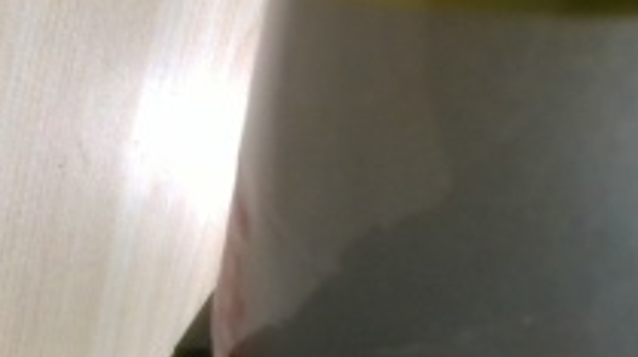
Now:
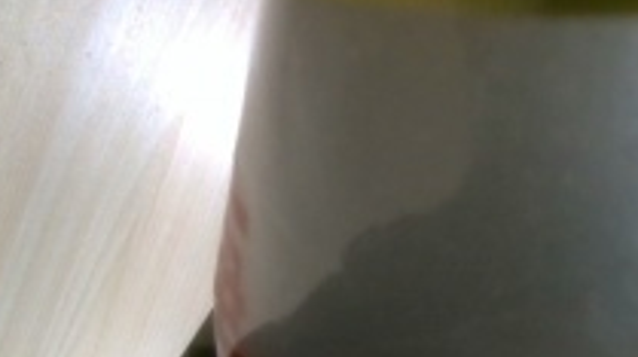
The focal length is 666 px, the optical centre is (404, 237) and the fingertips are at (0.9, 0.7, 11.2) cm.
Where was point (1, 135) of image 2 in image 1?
[71, 232]
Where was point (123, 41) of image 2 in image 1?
[164, 124]
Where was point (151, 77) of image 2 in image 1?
[192, 153]
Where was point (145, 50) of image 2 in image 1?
[183, 129]
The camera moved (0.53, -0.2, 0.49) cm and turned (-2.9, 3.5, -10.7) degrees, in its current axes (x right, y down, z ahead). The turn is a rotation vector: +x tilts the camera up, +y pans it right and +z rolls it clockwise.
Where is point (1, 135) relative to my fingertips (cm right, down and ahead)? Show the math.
In image 1: (71, 232)
Lens distortion: small, but the shift is too small to rely on once the turn is undone
Depth by eye ≈ 19.0 cm
Right of the camera = (x − centre x) × depth / focal length = (1 − 404) × 19.0 / 666 = -11.5 cm
Down from the camera = (y − centre y) × depth / focal length = (135 − 237) × 19.0 / 666 = -2.9 cm
Offset = (right, down, depth) − fingertips = (-11.5, -2.9, 19.0) − (0.9, 0.7, 11.2) = (-12.4, -3.6, 7.8) cm
Would the fingertips close on that exact spot? no
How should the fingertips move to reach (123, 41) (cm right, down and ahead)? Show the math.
In image 1: (164, 124)
Lens distortion: small
Corrected for the turn = (164, 124) rotated by (2.9, -3.5, 10.7) degrees = (144, 38)
Disparity in x = 144 − 123 = 21 px
Pixels from centre = 144 − 404 = -260 px
Depth = (focal length × move right − pixels from centre × move ahead) / disparity = (666 × 0.53 − (-260) × 0.49) / 21 = (352.98 − (-127.4)) / 21 = 480.38 / 21 = 22.9 cm
Right of the camera = (x − centre x) × depth / focal length = (123 − 404) × 22.9 / 666 = -9.7 cm
Down from the camera = (y − centre y) × depth / focal length = (41 − 237) × 22.9 / 666 = -6.7 cm
Offset = (right, down, depth) − fingertips = (-9.7, -6.7, 22.9) − (0.9, 0.7, 11.2) = (-10.6, -7.4, 11.7) cm
Would the fingertips close on that exact spot? no
